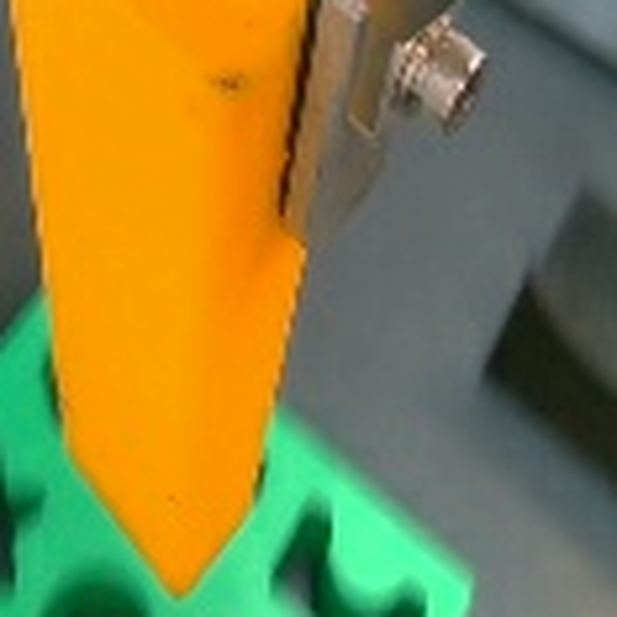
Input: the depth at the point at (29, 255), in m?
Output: 0.456 m
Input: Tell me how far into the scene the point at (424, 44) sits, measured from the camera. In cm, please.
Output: 11.0 cm
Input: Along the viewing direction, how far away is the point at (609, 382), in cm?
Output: 43.7 cm
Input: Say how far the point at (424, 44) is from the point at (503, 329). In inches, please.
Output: 14.4 in
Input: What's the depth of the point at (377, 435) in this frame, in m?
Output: 0.468 m
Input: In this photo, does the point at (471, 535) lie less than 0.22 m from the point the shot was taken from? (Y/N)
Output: N
